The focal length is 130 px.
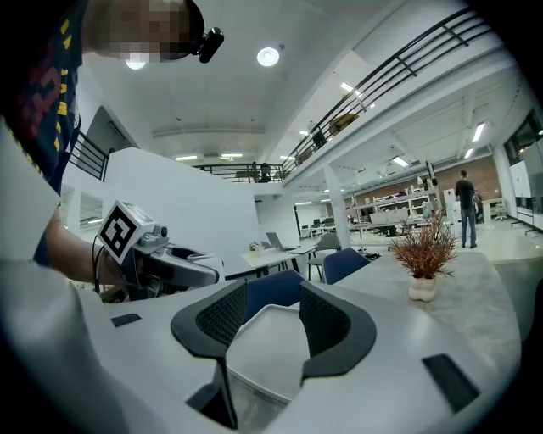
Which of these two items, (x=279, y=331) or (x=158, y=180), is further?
(x=158, y=180)

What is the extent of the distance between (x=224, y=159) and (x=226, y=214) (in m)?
5.617

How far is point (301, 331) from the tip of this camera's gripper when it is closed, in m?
0.325

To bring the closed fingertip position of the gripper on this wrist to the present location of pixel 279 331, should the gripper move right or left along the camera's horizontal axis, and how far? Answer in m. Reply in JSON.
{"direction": "right", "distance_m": 0.028}

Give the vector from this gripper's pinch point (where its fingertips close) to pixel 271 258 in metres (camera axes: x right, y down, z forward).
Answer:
(0.003, 0.338, 1.127)

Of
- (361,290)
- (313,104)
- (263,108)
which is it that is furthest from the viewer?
(263,108)

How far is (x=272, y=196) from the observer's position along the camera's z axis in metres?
5.838

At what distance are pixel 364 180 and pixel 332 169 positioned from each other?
3.121 feet

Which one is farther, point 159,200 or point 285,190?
point 285,190

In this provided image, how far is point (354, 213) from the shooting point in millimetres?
6660

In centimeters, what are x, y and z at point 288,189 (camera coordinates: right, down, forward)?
(65.6, -118.7, 495.3)

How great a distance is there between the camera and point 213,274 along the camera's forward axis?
0.497 ft

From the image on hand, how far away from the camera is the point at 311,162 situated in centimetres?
328.3

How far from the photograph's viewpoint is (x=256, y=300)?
20.37 inches

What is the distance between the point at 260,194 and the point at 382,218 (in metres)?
3.877

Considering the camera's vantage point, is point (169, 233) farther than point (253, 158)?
No

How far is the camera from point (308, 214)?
7.317 m

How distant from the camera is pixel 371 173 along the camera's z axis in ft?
6.451

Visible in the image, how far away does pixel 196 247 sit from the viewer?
2543 mm

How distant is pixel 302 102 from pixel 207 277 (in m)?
4.975

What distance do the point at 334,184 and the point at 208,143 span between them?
6411mm

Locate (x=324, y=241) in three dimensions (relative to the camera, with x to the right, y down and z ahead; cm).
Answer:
(85.6, 35.7, 199.9)

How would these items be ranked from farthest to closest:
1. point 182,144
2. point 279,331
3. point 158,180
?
point 182,144
point 158,180
point 279,331

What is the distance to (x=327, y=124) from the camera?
275.2cm

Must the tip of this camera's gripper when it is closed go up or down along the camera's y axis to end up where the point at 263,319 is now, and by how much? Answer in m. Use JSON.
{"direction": "down", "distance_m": 0.280}

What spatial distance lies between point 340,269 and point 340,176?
478.3 centimetres

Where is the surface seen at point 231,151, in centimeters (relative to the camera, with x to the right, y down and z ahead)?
(-240.8, -400.4, 680.2)
